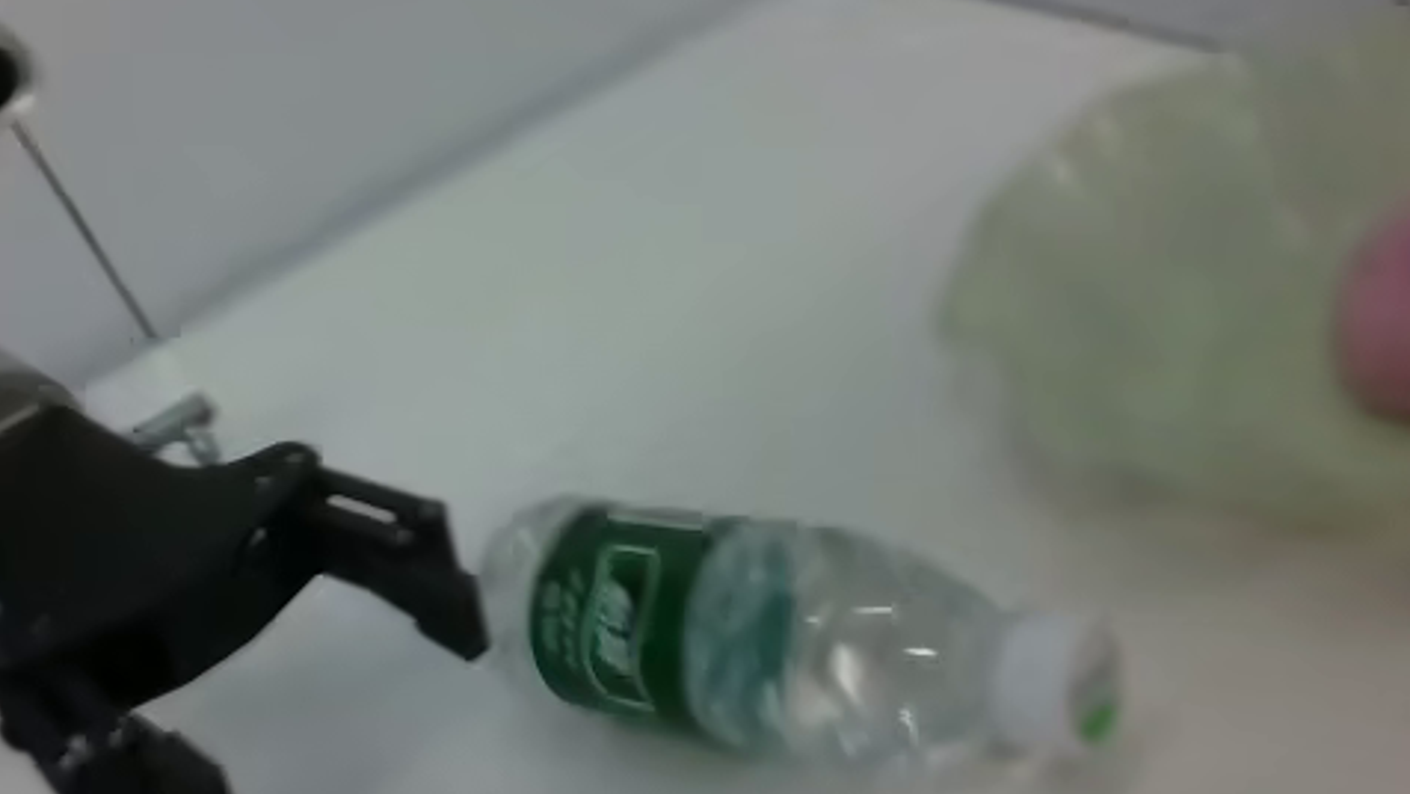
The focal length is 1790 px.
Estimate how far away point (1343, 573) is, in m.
0.446
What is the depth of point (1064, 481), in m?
0.521
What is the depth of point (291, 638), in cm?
62.4
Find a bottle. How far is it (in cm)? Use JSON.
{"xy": [777, 635], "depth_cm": 44.3}
